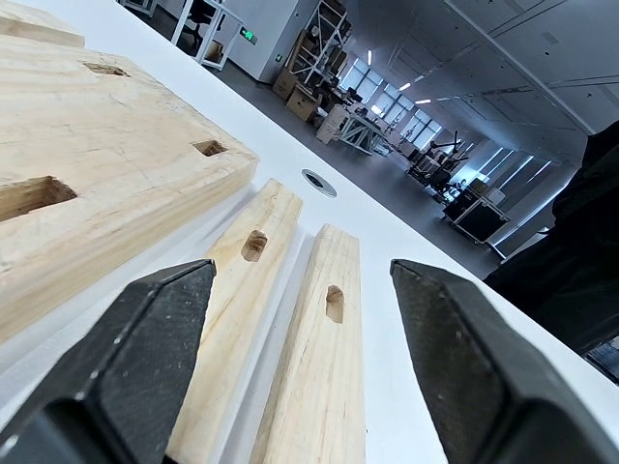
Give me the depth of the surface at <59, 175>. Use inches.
Its depth is about 4.3 inches.
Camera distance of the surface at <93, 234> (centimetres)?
Depth: 9.9 centimetres.
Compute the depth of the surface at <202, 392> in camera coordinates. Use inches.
Close to 3.5 inches.
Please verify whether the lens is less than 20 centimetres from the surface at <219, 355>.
yes
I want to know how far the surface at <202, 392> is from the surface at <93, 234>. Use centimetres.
Around 6.3 centimetres.
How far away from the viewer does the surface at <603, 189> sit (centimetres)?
I'd estimate 83.6 centimetres.
